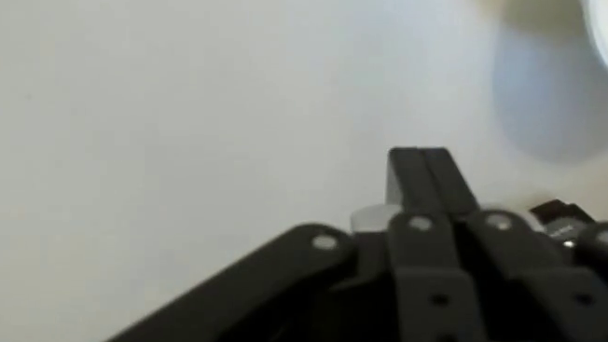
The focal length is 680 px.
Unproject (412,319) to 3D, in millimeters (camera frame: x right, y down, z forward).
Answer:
(15, 20, 95)

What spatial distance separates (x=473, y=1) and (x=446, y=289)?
0.577 feet

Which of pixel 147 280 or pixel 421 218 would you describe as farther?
pixel 147 280

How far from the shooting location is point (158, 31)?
0.199m

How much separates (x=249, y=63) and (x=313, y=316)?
11.7 cm

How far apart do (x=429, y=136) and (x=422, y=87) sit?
0.083ft

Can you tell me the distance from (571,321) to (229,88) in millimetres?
148

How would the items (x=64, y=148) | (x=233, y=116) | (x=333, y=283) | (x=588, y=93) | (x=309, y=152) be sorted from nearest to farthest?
(x=333, y=283)
(x=64, y=148)
(x=233, y=116)
(x=309, y=152)
(x=588, y=93)

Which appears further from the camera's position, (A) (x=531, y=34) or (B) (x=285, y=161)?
(A) (x=531, y=34)

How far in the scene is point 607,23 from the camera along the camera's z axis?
26.1cm

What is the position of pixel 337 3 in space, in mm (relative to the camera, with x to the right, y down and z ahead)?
(11, -56, 224)

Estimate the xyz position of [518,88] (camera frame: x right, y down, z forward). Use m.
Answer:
(0.092, -0.035, 0.291)

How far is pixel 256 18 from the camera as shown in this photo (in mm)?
212

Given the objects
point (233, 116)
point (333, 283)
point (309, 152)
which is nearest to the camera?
point (333, 283)

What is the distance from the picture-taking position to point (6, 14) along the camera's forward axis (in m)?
0.176

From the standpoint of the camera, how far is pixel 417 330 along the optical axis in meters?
0.093

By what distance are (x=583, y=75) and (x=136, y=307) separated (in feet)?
0.706

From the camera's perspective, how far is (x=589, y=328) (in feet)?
0.307

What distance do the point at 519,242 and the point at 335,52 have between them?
0.127 metres

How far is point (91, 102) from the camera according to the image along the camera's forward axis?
0.200m

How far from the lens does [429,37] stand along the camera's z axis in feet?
0.823

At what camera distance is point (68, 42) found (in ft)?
0.615

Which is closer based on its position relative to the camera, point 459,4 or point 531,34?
point 459,4
